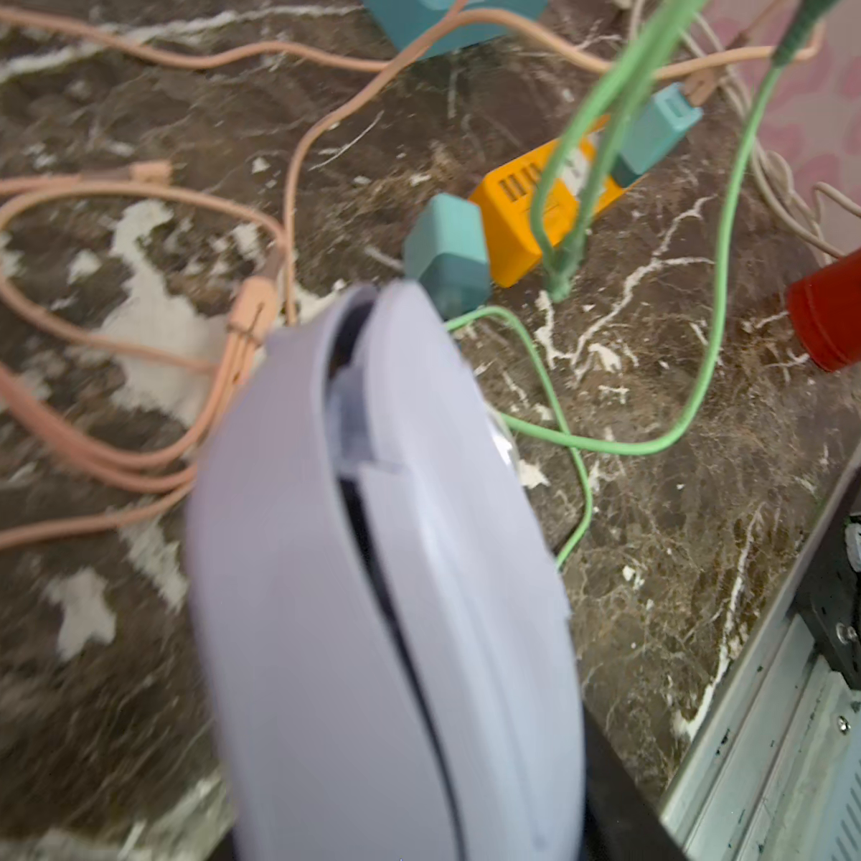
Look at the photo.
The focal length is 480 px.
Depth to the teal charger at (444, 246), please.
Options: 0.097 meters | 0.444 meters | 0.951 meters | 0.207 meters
0.207 meters
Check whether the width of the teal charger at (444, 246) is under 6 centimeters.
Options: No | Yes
Yes
